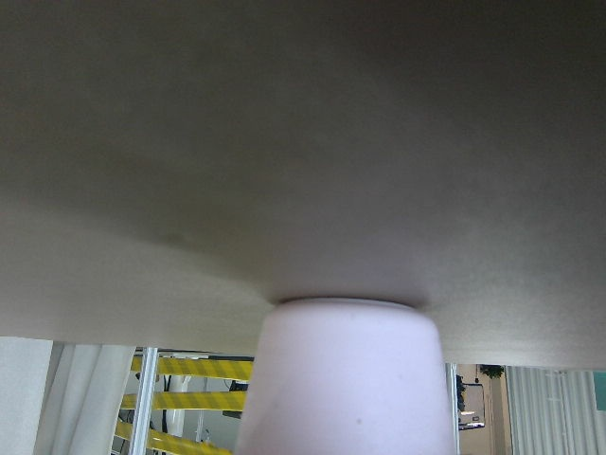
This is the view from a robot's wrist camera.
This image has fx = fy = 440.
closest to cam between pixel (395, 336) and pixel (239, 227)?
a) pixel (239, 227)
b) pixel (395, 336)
a) pixel (239, 227)
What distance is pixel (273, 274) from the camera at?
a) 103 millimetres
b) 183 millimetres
a) 103 millimetres
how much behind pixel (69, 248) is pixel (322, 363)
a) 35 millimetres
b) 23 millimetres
b) 23 millimetres
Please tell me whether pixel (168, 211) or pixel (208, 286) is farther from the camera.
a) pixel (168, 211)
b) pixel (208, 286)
b) pixel (208, 286)
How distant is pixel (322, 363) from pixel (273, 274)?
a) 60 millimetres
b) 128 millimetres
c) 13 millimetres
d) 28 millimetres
d) 28 millimetres
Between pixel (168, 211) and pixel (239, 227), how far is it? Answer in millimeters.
11 millimetres
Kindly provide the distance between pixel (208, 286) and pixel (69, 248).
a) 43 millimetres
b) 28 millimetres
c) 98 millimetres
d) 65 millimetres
a) 43 millimetres
